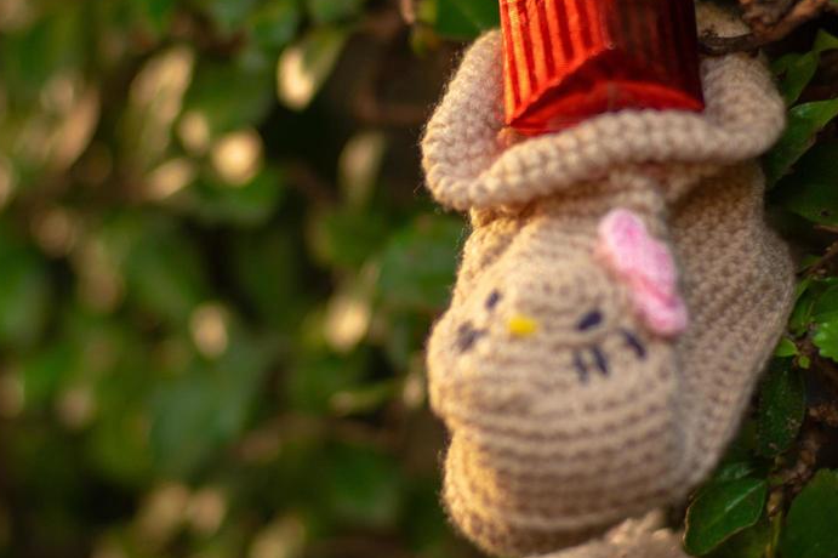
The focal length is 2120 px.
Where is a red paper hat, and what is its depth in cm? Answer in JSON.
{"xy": [594, 33], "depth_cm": 35.3}
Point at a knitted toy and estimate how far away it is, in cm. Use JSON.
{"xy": [598, 297], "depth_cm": 33.3}
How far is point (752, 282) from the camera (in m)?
0.360
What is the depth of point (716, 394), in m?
0.345
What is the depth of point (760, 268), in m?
0.362
